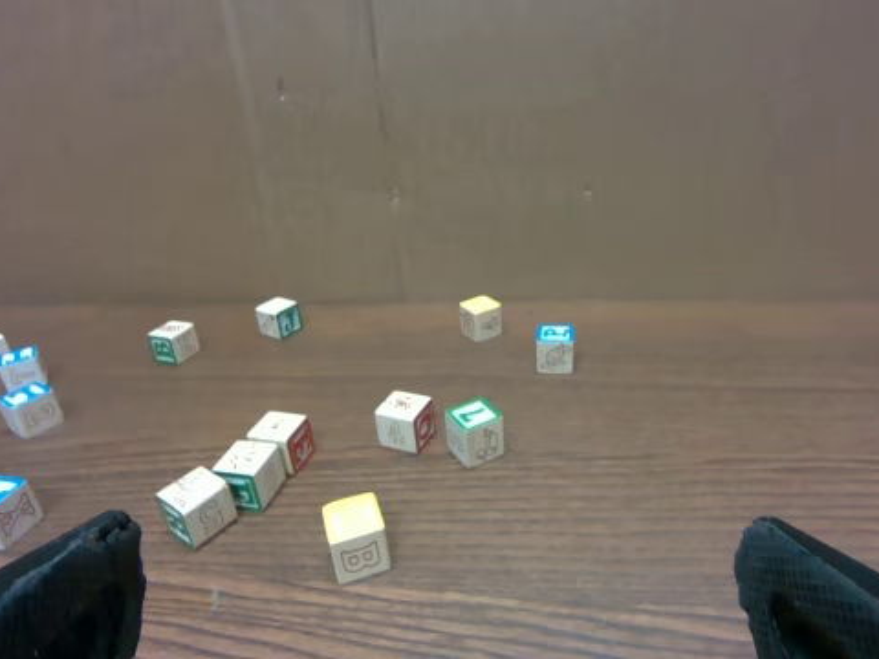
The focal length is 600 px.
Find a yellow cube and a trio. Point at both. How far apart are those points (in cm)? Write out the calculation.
Yellow cube: at (354, 537), depth: about 30.5 cm
Trio: at (249, 475), depth: about 35.8 cm
Gap in the image plane: about 7.4 cm
Depth gap = 35.8 - 30.5 = 5.3 cm
Distance = sqrt(gap in the image plane^2 + depth gap^2) = sqrt(7.4^2 + 5.3^2) = 9.1 cm
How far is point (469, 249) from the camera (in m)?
0.61
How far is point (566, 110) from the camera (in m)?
0.54
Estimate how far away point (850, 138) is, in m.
0.52
